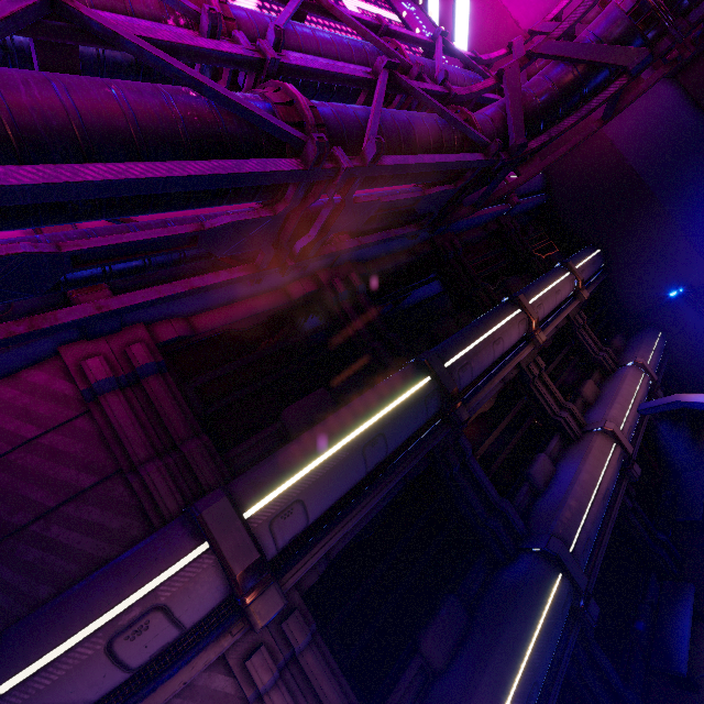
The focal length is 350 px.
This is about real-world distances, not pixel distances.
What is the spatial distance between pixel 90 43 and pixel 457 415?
25.7 ft

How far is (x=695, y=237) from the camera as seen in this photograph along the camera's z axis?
580 inches

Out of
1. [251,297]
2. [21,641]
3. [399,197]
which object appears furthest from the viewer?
[251,297]

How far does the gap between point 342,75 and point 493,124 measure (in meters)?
4.71

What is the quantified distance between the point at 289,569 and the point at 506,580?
15.7 ft

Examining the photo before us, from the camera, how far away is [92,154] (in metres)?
3.40

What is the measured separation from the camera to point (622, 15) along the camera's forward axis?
7953mm

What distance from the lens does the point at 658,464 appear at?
13.6 meters

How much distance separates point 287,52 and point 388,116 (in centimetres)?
196

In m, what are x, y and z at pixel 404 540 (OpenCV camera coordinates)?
(1.04, 3.76, 7.01)

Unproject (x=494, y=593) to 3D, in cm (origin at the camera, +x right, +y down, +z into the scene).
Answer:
(283, 479, 699)

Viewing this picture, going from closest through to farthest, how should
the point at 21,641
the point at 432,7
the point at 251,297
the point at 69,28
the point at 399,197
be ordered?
the point at 69,28
the point at 21,641
the point at 399,197
the point at 251,297
the point at 432,7

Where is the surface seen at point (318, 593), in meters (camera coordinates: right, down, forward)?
(-0.57, 4.07, 5.93)

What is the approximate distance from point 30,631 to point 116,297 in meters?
3.86

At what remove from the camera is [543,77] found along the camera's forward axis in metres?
8.91

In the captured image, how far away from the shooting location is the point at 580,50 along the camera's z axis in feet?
26.7

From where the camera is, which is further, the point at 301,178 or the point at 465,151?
the point at 465,151

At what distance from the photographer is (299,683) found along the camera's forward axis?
503 centimetres

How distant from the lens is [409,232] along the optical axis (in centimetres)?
882

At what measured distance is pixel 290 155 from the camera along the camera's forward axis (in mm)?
4863

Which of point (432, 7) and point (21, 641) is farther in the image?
point (432, 7)

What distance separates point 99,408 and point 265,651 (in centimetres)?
414

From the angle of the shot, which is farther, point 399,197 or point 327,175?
point 399,197
